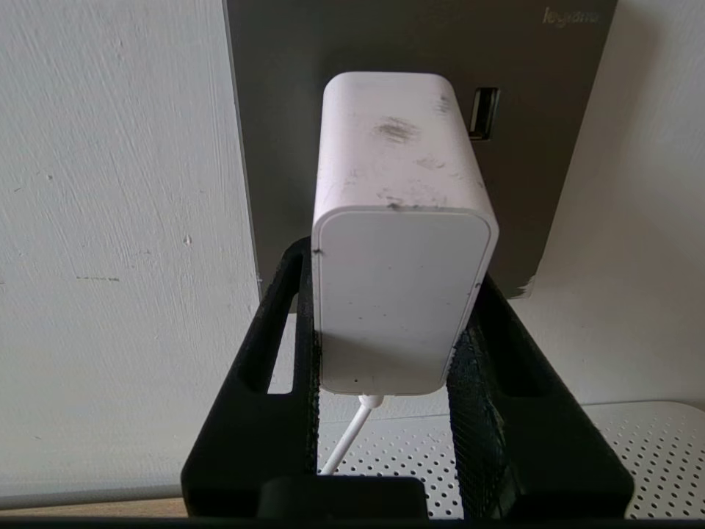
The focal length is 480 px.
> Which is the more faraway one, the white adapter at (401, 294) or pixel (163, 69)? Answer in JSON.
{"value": "pixel (163, 69)"}
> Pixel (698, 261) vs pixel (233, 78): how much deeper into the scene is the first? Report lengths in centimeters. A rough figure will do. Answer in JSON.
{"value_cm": 5}
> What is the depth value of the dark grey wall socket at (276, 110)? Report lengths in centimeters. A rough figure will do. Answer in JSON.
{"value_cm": 12}
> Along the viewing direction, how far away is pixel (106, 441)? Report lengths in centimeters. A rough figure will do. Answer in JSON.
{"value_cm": 20}
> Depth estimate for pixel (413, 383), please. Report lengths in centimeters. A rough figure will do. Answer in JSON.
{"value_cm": 11}
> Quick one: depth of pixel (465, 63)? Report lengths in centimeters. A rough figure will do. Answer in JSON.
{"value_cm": 12}
